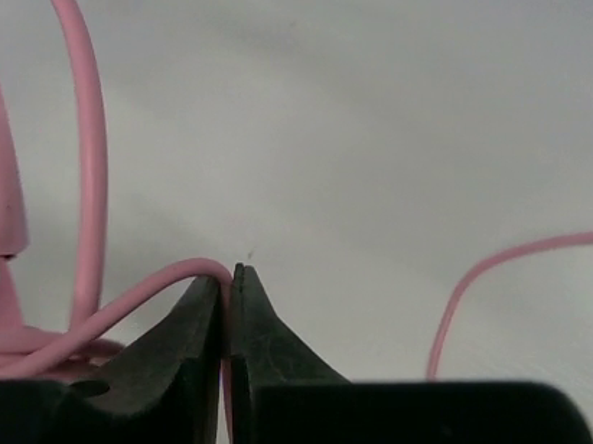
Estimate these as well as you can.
What's the camera depth reading for the spot at pixel (570, 440)? Reply in plain English.
1.3 in.
Check: the spot at pixel (205, 22) nearer than 30 in to camera?
yep
Is the spot at pixel (432, 235) nearer the camera than the spot at pixel (132, 74), or is it the reverse? Reply in plain English.
The spot at pixel (432, 235) is closer.
